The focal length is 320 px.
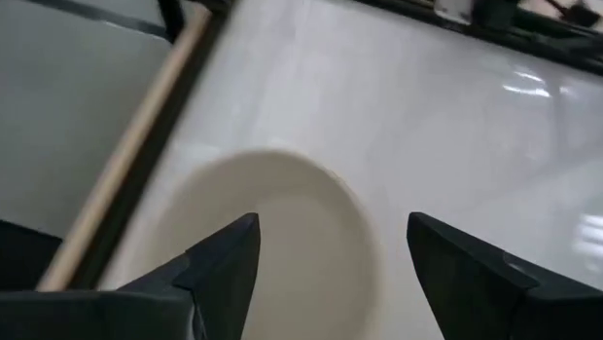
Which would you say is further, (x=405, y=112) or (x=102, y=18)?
(x=102, y=18)

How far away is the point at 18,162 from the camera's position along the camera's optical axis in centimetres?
110.2

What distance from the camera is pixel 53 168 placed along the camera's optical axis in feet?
3.62

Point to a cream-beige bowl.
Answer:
[283,240]

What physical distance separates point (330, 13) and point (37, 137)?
4.018 ft

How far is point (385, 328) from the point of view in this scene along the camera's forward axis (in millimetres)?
314

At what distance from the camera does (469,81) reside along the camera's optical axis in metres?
0.42

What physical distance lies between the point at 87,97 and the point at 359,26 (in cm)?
120.7

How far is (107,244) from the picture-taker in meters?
0.29

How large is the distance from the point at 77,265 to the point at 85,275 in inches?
0.43

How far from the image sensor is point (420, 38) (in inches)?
17.15

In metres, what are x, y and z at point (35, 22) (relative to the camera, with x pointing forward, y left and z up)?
(1.332, 1.117, 0.617)

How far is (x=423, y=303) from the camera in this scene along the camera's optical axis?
326mm

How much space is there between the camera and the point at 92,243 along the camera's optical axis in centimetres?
27.7

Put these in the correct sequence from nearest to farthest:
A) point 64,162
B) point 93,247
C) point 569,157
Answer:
point 93,247, point 569,157, point 64,162

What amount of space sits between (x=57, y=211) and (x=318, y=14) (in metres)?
1.10

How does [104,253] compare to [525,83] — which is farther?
[525,83]

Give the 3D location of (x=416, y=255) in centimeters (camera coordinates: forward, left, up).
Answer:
(9.9, -3.7, -2.7)
